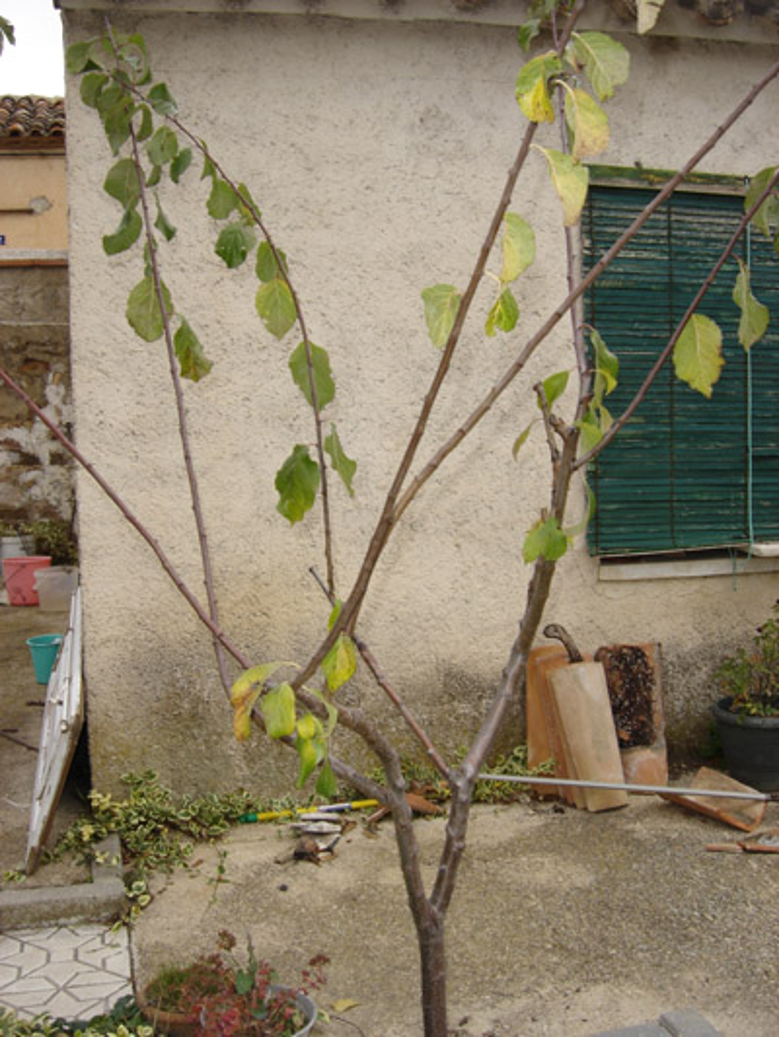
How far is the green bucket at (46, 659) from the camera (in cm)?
628.5
